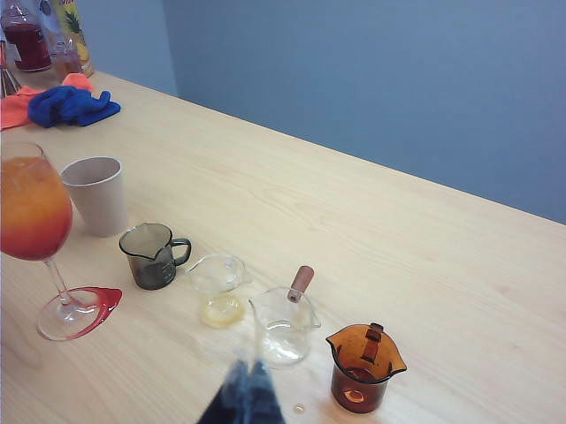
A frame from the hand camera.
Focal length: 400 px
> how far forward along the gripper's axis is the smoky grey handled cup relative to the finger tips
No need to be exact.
Along the gripper's pointing direction, the smoky grey handled cup lies ahead of the fingertips by 306 mm.
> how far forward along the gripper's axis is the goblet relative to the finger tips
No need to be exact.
Along the gripper's pointing direction, the goblet lies ahead of the fingertips by 229 mm.
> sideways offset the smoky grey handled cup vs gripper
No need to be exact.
Compared with the fingertips, the smoky grey handled cup sits off to the side by 155 mm to the left.
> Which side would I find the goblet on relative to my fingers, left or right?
The side of the gripper that the goblet is on is the left.
